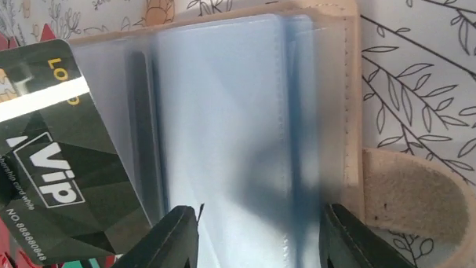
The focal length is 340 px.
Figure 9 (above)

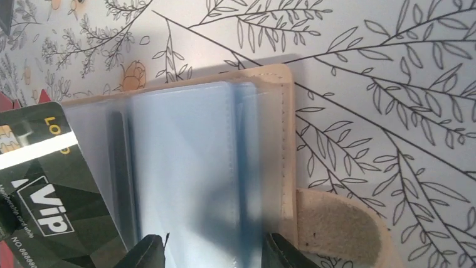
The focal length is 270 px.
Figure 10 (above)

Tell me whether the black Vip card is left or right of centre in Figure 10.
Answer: left
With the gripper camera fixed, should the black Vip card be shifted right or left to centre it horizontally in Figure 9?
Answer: right
